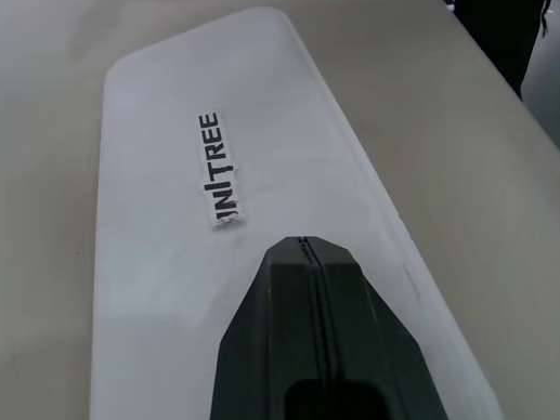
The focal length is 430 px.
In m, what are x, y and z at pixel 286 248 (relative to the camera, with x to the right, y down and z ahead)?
(0.001, 0.007, 0.083)

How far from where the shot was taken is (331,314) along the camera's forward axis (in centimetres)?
6.5

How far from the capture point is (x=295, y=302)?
66 mm

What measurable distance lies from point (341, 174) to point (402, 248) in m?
0.027

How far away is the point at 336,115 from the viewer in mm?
130

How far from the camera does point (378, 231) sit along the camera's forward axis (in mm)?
101

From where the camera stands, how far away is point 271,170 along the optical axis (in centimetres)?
11.9

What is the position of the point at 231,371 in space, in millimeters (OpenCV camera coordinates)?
(-7, 23, 60)

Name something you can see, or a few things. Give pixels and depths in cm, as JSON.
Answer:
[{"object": "lid", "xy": [252, 147], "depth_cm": 12.6}]

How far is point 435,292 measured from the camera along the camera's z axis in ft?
0.300

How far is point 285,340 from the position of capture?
6.0 cm

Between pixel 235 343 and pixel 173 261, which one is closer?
pixel 235 343

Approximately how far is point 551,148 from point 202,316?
0.135 m

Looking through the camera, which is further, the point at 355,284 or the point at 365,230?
the point at 365,230

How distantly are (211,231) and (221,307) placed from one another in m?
0.022

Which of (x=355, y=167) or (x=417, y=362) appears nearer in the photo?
(x=417, y=362)

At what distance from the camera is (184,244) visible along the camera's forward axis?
112 millimetres

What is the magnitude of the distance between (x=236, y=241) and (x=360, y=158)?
41 mm
